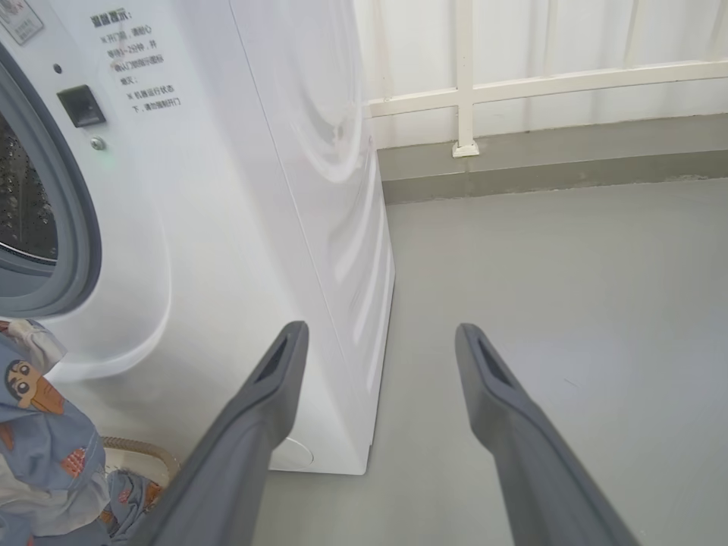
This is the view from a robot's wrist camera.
Operator: What is the distance between the camera and the white railing @ column 464, row 84?
Robot: 88.0 centimetres.
Operator: camera to the surface at column 38, row 133 longer than camera to the surface at column 635, row 453?
Robot: No.
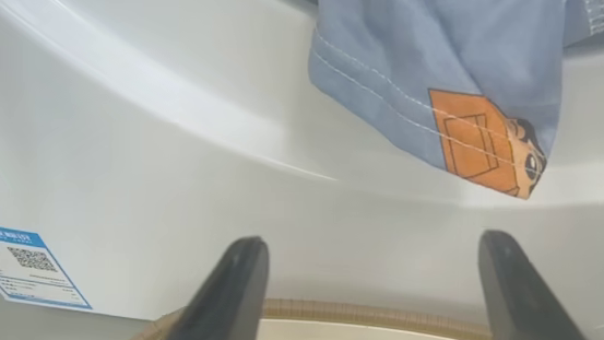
Operator: What is the distance between the camera and the surface at column 458, row 15?
Robot: 15.9 centimetres.
Operator: camera to the surface at column 529, row 3 longer than camera to the surface at column 56, row 294?
Robot: No.
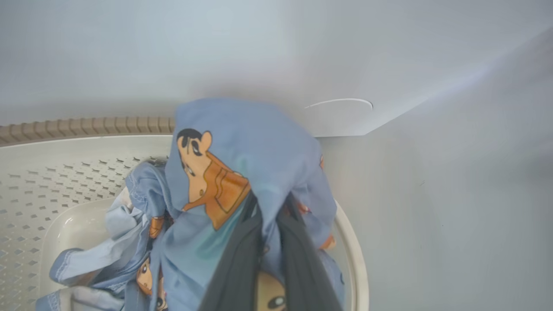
Operator: What is the distance between the camera and the washing machine @ column 172, row 51?
Robot: 11.4 centimetres.
Operator: camera to the surface at column 77, row 258 longer than camera to the surface at column 195, row 73?
Robot: Yes.
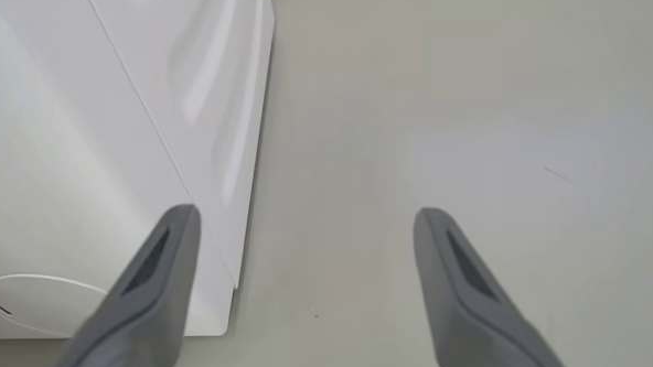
Operator: What is the distance between the camera and the surface at column 633, row 54?
Robot: 55.0 centimetres.
Operator: camera to the surface at column 195, row 99 longer than camera to the surface at column 96, row 133?
Robot: Yes.
